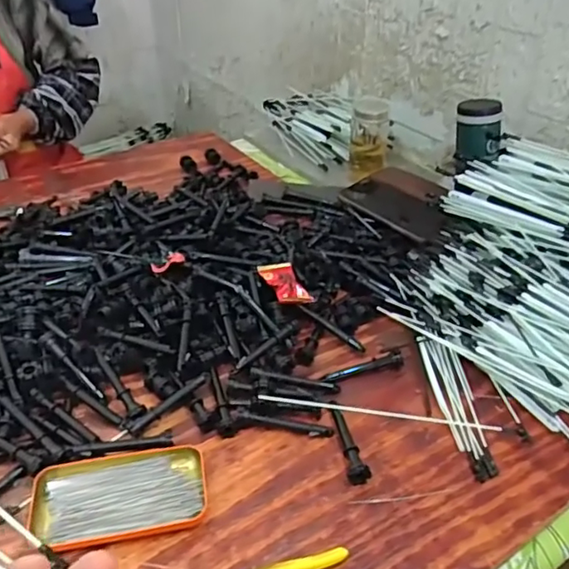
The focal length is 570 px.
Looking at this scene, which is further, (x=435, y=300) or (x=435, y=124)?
(x=435, y=124)

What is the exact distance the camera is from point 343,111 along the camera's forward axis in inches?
47.11

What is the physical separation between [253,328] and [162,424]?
0.16 meters

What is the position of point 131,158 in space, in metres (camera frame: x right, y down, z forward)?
(-0.297, -0.244, 1.112)

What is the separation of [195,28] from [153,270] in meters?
1.31

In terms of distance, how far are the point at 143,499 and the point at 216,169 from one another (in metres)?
0.67

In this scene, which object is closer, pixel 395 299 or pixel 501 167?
pixel 395 299

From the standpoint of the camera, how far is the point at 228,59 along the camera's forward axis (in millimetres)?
1643

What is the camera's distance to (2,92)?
1218 millimetres

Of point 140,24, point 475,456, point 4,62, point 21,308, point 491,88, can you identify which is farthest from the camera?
point 140,24

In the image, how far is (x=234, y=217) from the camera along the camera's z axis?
0.86 m

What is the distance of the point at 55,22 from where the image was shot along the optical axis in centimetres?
129.0

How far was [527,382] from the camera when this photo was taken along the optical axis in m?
0.60

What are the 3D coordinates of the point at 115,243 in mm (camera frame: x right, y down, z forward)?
(-235, -57, 797)

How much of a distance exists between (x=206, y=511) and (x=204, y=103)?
1588mm

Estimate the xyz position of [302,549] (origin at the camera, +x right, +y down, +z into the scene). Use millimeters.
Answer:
(15, 219, 474)

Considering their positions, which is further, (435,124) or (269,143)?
(269,143)

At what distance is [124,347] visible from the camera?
2.031 ft

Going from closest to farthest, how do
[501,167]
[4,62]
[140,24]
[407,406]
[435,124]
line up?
[407,406], [501,167], [435,124], [4,62], [140,24]

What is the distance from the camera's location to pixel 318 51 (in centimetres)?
126.5

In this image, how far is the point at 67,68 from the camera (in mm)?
1313

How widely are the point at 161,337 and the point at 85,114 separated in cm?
92.3

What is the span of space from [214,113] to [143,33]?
51.7 cm
